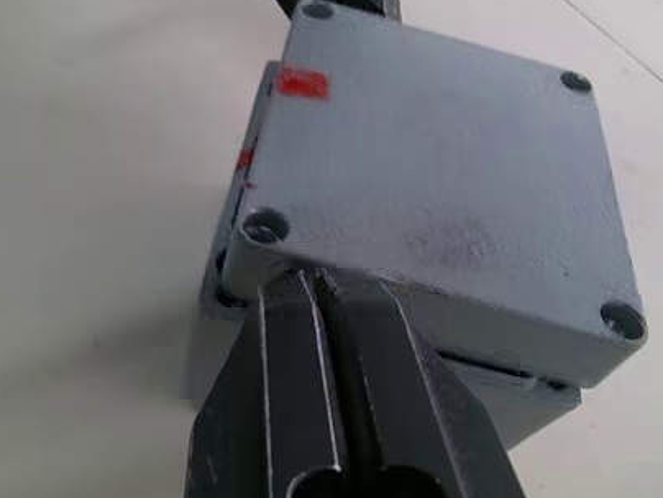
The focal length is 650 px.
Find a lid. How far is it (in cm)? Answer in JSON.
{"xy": [437, 188], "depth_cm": 11.3}
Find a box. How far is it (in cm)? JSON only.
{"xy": [225, 244], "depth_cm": 10.7}
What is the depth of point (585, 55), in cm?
26.6
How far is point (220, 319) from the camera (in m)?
0.116
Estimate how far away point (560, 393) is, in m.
0.112
